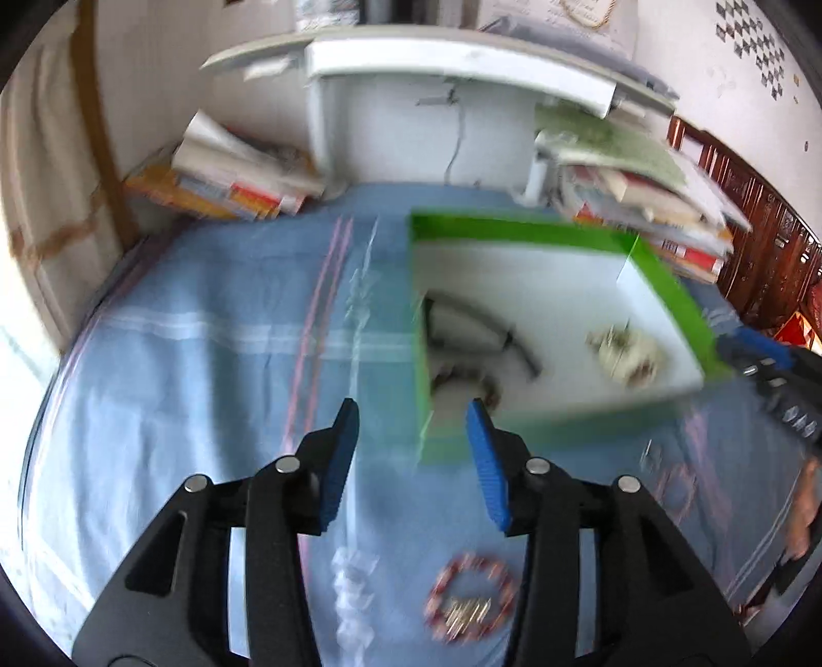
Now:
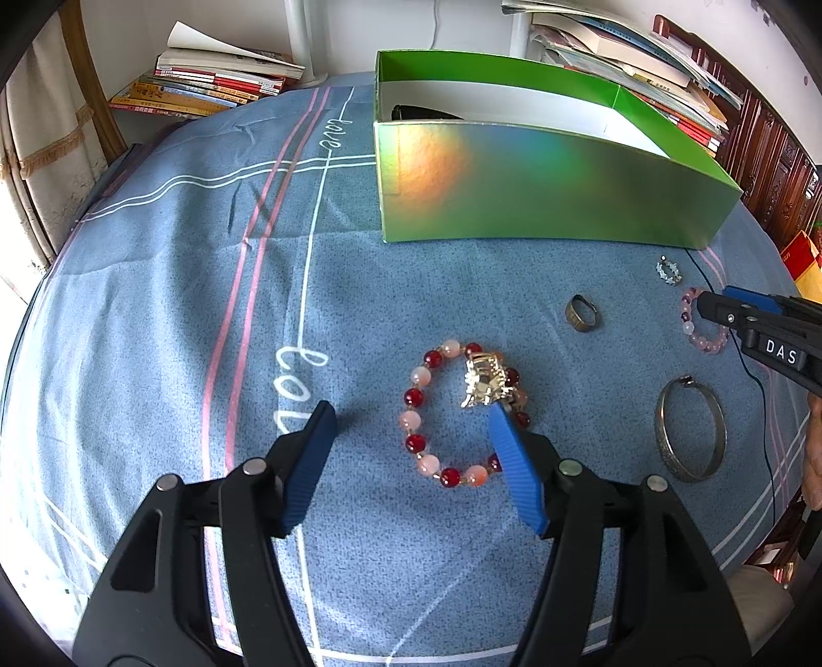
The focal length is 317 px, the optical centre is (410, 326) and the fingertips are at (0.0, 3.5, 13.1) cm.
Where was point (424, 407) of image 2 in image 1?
[446, 592]
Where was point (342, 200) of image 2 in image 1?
[373, 407]
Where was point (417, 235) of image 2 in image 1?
[444, 459]
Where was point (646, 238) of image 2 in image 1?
[637, 431]
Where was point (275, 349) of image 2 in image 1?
[330, 557]
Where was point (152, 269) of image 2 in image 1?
[192, 443]
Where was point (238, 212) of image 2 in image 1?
[273, 400]
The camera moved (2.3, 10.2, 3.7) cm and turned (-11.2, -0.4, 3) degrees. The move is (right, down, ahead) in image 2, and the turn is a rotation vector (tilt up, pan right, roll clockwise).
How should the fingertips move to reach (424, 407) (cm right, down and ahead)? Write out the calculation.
In image 1: (446, 592)
Lens distortion: too large to triangulate
Estimated depth ≈ 12.9 cm
Right of the camera = (x - centre x) · depth / focal length = (424 - 410) · 12.9 / 317 = 0.6 cm
Down from the camera = (y - centre y) · depth / focal length = (407 - 326) · 12.9 / 317 = 3.3 cm
From the fingertips = (right, down, depth) - fingertips = (0.6, 3.3, 12.9) - (0.0, 3.5, 13.1) = (0.6, -0.2, -0.2) cm
Between the fingers? yes
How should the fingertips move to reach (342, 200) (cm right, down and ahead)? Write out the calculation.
In image 1: (373, 407)
Lens distortion: too large to triangulate
Estimated depth ≈ 19.8 cm
Right of the camera ≈ -4.6 cm
Down from the camera ≈ -8.4 cm
From the fingertips = (right, down, depth) - fingertips = (-4.6, -8.4, 19.8) - (0.0, 3.5, 13.1) = (-4.6, -11.9, 6.7) cm
Between the fingers? no
